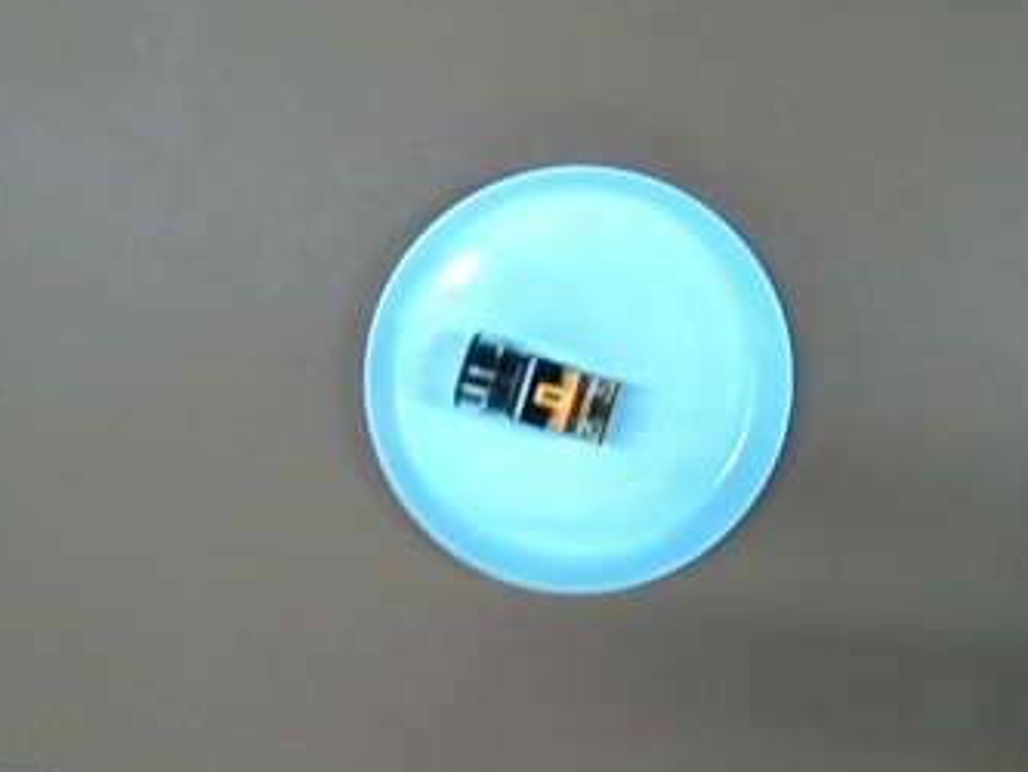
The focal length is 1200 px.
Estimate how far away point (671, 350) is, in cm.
53.0
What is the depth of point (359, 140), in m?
0.535
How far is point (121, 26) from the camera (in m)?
0.536
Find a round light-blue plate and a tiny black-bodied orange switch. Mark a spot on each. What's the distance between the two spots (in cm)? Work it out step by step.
Round light-blue plate: at (702, 452), depth: about 53.2 cm
Tiny black-bodied orange switch: at (535, 393), depth: about 50.0 cm
Offset across the image: about 8.0 cm
Depth offset = 53.2 - 50.0 = 3.2 cm
Straight-line distance = sqrt(offset across the image^2 + depth offset^2) = sqrt(8.0^2 + 3.2^2) = 8.6 cm
